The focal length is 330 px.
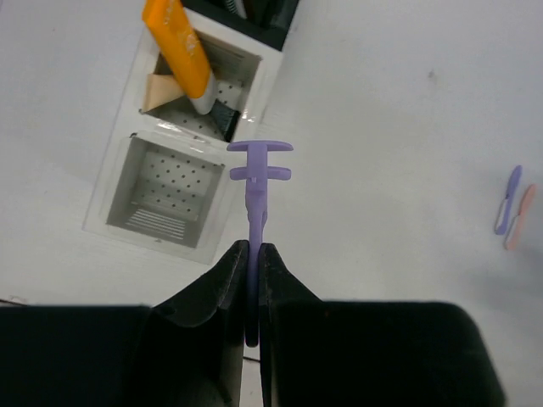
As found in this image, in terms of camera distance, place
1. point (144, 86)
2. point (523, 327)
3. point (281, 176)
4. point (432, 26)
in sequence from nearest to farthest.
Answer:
1. point (281, 176)
2. point (144, 86)
3. point (432, 26)
4. point (523, 327)

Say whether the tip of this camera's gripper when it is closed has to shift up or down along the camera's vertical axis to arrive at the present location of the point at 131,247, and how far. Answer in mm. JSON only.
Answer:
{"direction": "down", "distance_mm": 29}

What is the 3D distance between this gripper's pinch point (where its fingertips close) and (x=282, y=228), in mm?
276

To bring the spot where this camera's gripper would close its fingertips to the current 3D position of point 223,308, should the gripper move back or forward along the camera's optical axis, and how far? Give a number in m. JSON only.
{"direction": "back", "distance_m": 0.074}

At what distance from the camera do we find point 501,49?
442mm

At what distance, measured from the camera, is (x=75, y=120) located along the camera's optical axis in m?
0.357

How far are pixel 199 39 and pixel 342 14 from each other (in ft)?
0.701

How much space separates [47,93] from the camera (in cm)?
34.7

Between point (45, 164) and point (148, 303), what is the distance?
199mm

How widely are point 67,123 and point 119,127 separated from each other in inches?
6.05

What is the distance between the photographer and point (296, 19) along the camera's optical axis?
15.11 inches

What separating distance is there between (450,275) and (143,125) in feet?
1.520

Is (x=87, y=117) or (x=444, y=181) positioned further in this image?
(x=444, y=181)

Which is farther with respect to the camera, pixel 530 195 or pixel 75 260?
pixel 530 195

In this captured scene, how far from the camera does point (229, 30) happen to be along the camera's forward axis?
0.827 ft

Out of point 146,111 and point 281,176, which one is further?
point 146,111

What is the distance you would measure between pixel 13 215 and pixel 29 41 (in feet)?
0.607

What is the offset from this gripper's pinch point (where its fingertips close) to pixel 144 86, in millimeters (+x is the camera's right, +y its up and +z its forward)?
(-87, 108, 97)

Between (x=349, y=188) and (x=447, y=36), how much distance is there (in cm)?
23.4

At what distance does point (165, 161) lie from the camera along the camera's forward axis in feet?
1.172

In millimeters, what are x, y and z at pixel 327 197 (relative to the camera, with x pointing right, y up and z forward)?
(76, 14, 429)

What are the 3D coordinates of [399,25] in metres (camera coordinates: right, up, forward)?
(0.163, 0.229, 0.409)

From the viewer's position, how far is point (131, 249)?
15.45 inches

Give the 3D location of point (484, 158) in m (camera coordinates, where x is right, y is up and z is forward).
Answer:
(0.307, 0.072, 0.465)

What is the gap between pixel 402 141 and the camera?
436 millimetres

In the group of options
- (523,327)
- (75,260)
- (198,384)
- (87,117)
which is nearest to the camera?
(198,384)

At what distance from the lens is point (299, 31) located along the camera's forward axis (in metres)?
0.387
